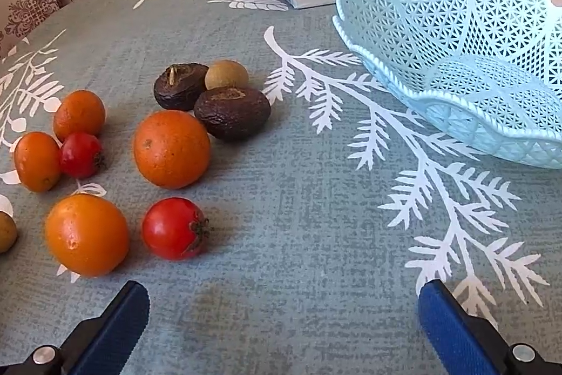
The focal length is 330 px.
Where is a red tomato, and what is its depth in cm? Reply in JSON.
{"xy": [175, 228], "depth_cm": 12.7}
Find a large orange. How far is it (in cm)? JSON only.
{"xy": [86, 233], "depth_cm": 11.9}
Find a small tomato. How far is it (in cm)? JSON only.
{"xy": [81, 154], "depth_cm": 16.9}
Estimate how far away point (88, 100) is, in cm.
18.6
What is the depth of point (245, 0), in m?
0.317
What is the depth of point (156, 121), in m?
0.150
